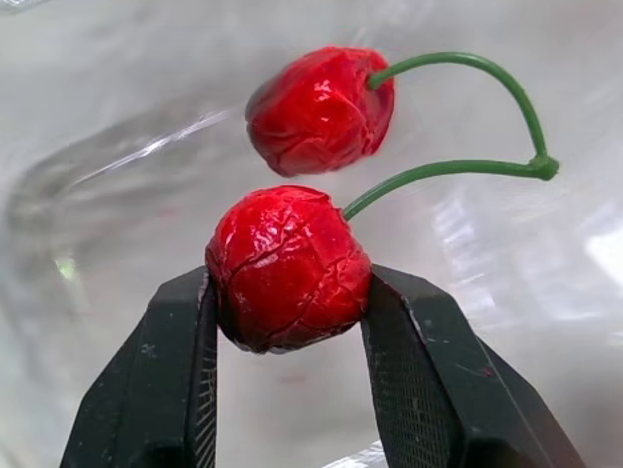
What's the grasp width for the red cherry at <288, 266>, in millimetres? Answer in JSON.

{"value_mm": 26}

